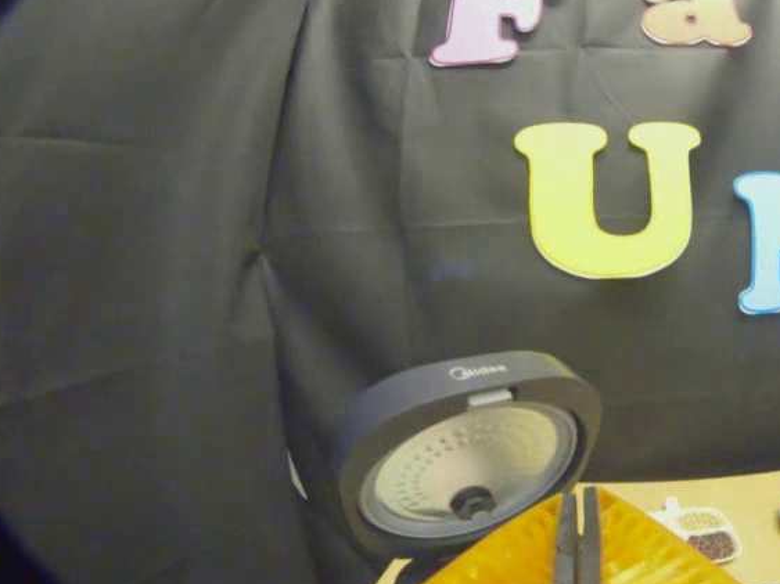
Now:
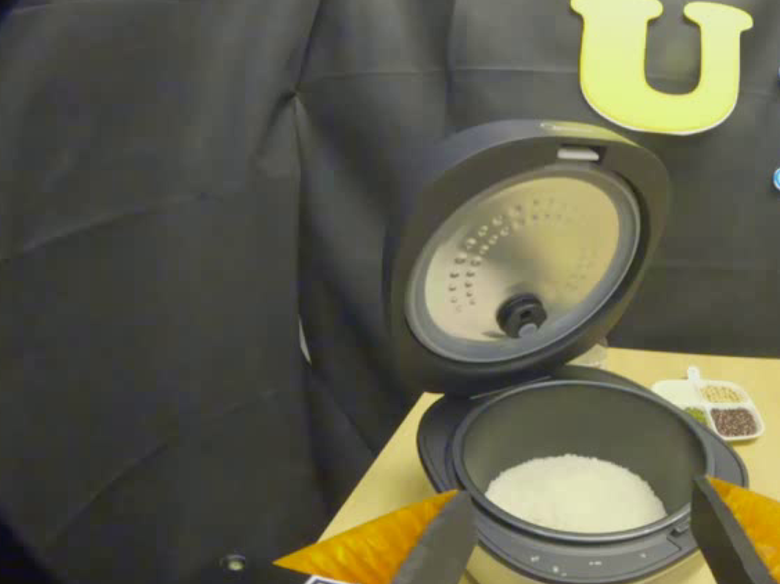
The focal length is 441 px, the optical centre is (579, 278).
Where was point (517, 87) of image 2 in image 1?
[470, 244]
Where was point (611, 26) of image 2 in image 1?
[557, 167]
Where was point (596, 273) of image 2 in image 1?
[541, 462]
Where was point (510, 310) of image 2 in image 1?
[461, 502]
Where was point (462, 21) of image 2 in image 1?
[411, 169]
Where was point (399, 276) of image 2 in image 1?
[349, 491]
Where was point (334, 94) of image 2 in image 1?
[298, 248]
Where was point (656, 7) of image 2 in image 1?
[600, 137]
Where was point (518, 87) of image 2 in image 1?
[471, 244]
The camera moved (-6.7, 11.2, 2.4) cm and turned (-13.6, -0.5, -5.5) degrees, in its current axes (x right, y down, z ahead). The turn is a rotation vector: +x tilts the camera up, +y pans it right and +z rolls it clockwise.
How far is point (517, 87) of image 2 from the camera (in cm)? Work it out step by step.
Same point in image 1: (470, 244)
Lens distortion: too large to triangulate
Estimated depth ~ 77.6 cm
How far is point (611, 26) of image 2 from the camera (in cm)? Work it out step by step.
Same point in image 1: (557, 167)
Lens distortion: too large to triangulate
Estimated depth ~ 73.5 cm
